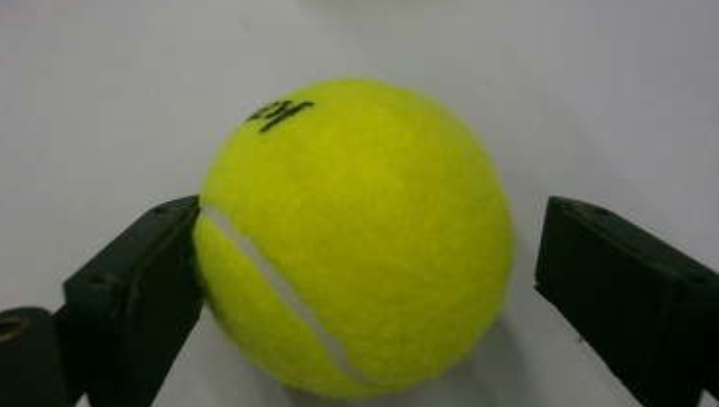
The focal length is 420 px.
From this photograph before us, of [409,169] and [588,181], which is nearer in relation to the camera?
[409,169]

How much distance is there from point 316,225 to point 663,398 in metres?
0.06

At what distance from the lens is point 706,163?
0.14 metres

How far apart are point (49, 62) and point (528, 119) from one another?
0.18 m

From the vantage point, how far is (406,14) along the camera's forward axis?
0.519 ft

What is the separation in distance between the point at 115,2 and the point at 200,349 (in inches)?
5.50

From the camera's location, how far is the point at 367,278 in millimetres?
63

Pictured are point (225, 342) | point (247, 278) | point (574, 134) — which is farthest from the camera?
point (574, 134)

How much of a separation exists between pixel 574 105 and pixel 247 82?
11.3 cm

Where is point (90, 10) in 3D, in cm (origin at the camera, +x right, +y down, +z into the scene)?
(-10.7, -7.7, 16.0)

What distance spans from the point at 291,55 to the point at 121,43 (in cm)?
6.7

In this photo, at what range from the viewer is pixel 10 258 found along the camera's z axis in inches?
4.98

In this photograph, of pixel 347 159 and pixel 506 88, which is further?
pixel 506 88

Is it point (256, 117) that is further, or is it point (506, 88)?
point (506, 88)

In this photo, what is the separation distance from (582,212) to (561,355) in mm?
52

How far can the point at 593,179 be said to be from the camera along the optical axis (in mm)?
136

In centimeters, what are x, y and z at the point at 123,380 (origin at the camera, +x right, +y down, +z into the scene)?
(-3.4, 2.6, 5.9)

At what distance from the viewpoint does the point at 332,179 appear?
0.07 meters

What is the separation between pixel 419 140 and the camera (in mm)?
69

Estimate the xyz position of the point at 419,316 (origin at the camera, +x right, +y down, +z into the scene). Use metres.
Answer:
(0.009, 0.018, 0.067)

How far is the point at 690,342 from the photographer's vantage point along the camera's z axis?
0.216 feet

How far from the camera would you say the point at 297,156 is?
0.220 ft

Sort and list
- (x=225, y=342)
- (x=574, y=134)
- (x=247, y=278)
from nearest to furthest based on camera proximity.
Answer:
(x=247, y=278)
(x=225, y=342)
(x=574, y=134)
